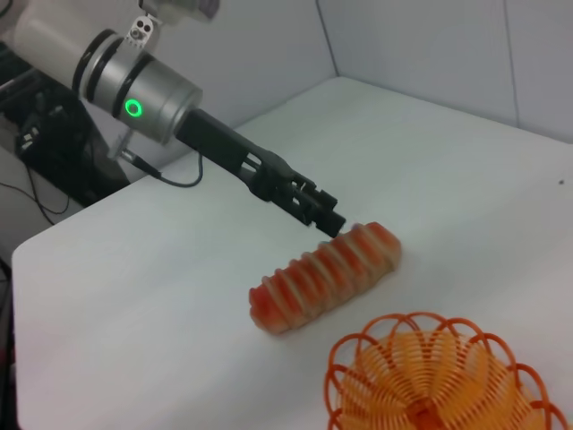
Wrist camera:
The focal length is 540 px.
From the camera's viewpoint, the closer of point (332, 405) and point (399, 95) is point (332, 405).
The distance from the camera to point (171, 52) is 823 mm.
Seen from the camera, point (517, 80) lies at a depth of 579 mm.
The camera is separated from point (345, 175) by 661 mm.
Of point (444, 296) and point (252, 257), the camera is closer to point (444, 296).
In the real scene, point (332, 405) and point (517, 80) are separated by 396 mm, point to point.
